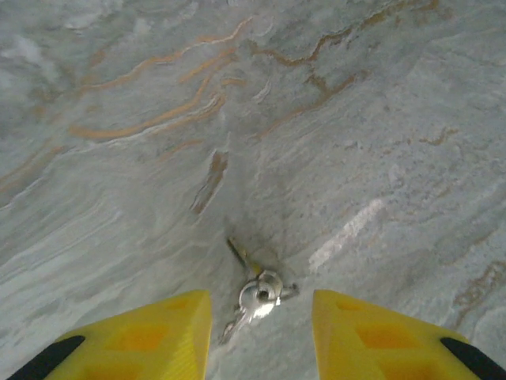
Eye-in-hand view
Operator: does the key at (x=260, y=292) fall within 2in of gripper tips
Yes or no?
Robot: Yes.
